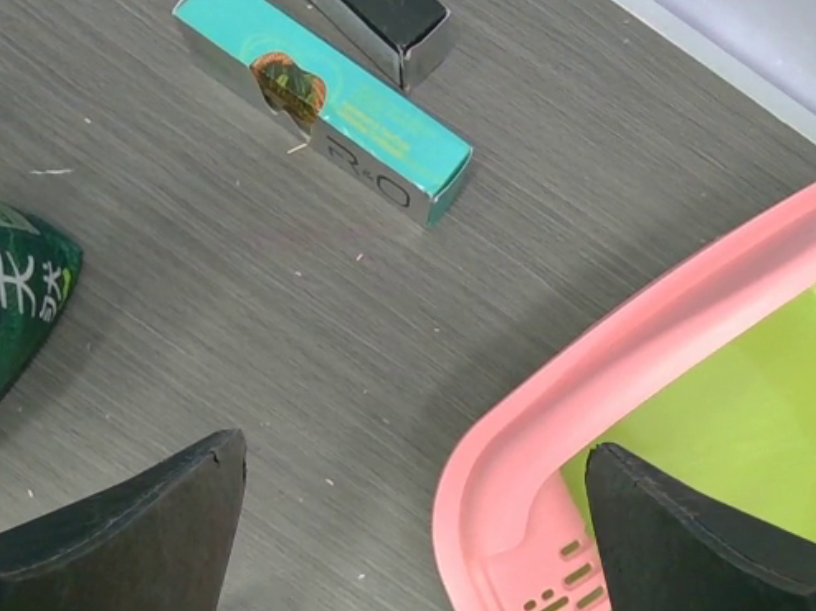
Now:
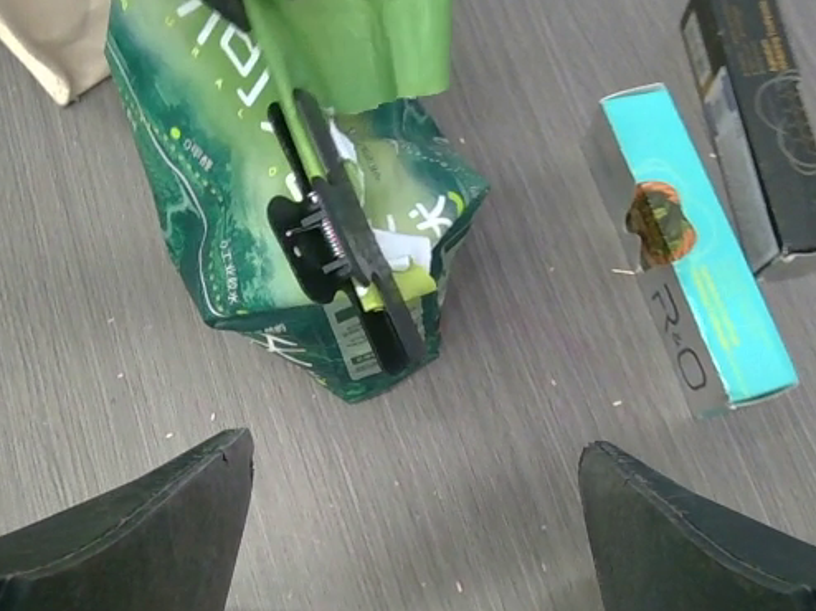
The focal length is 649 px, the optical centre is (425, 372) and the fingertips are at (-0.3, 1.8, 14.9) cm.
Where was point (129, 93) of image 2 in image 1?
out of view
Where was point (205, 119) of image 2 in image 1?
out of view
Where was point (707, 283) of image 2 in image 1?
[356, 114]
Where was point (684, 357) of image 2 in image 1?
[382, 185]
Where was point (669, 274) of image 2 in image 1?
[323, 126]
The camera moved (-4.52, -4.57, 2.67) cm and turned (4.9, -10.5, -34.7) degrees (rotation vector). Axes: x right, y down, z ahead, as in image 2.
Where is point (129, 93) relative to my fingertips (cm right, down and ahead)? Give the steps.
Match in image 1: out of view, so can't triangulate
Depth by eye ≈ 27.0 cm
Right of the camera ≈ -12.4 cm
Down from the camera ≈ -11.8 cm
Offset = (right, down, depth) − fingertips = (-12.4, -11.8, 27.0) − (-0.3, 1.8, 14.9) = (-12.1, -13.6, 12.1) cm
Would closing now pinch that exact spot? no
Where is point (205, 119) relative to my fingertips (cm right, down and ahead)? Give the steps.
Match in image 1: out of view, so can't triangulate
Depth by eye ≈ 25.9 cm
Right of the camera = (x − centre x) × depth ÷ focal length = (205 − 425) × 25.9 ÷ 649 = -8.8 cm
Down from the camera = (y − centre y) × depth ÷ focal length = (119 − 372) × 25.9 ÷ 649 = -10.1 cm
Offset = (right, down, depth) − fingertips = (-8.8, -10.1, 25.9) − (-0.3, 1.8, 14.9) = (-8.5, -11.9, 11.0) cm
Would closing now pinch that exact spot? no
